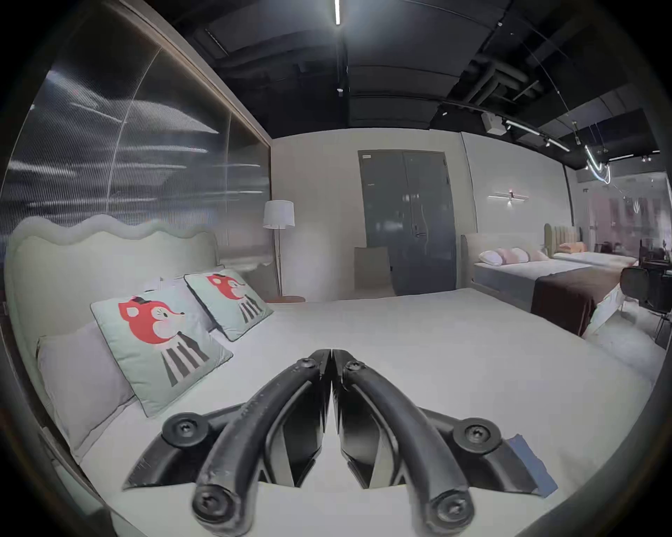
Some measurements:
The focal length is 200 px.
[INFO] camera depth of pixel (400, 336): 76 cm
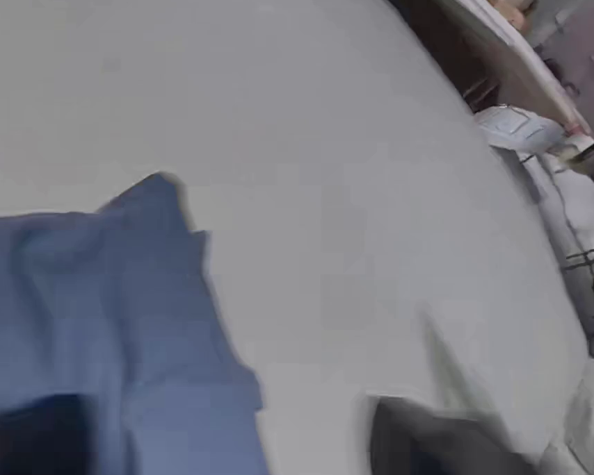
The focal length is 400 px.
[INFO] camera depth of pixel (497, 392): 33 cm
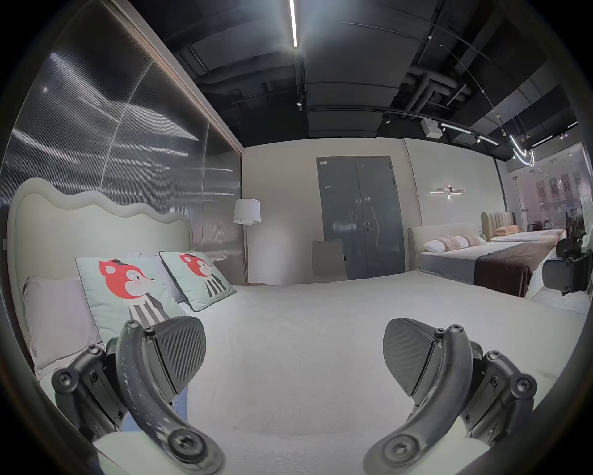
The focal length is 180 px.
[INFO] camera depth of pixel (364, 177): 287 cm
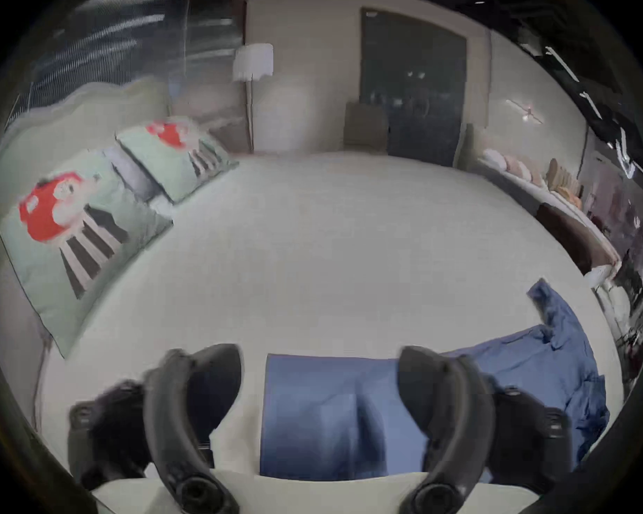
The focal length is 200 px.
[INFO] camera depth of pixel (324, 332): 22 cm
